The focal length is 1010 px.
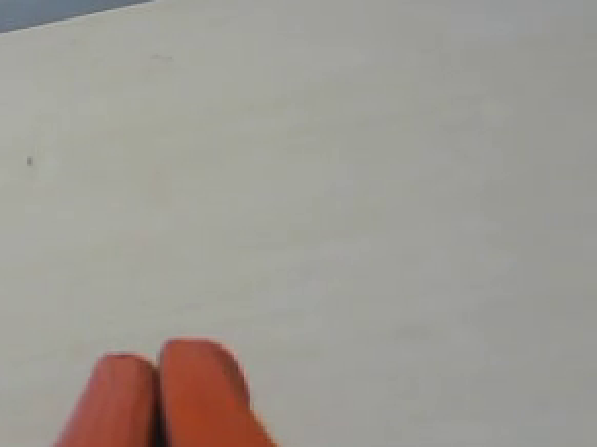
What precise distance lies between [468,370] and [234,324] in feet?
0.283

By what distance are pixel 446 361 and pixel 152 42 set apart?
11.89 inches

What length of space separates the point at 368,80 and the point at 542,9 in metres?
0.110

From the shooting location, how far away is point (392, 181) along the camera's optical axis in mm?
453

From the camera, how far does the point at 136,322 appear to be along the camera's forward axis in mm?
396

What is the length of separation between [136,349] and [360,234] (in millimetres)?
105

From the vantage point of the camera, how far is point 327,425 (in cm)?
34.9

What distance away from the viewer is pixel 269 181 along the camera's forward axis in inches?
18.22

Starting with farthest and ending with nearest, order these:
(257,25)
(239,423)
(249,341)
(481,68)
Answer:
(257,25), (481,68), (249,341), (239,423)

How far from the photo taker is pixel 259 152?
484mm

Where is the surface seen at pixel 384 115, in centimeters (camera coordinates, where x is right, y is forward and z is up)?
(4.1, 49.5, 5.2)

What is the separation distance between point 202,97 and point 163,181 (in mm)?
75

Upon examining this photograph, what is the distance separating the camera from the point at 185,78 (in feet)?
1.795

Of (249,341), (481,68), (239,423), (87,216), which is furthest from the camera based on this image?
(481,68)

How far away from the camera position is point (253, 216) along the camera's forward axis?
44.3cm

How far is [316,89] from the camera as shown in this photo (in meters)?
0.523

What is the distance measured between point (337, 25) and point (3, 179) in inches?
8.26

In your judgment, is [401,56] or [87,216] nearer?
[87,216]

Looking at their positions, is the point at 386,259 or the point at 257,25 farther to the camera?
the point at 257,25

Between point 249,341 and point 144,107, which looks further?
point 144,107

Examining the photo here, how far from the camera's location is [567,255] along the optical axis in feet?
1.327

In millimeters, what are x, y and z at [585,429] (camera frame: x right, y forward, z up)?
(88, 340, -64)

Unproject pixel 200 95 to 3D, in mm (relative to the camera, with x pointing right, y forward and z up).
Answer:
(-52, 532, 68)
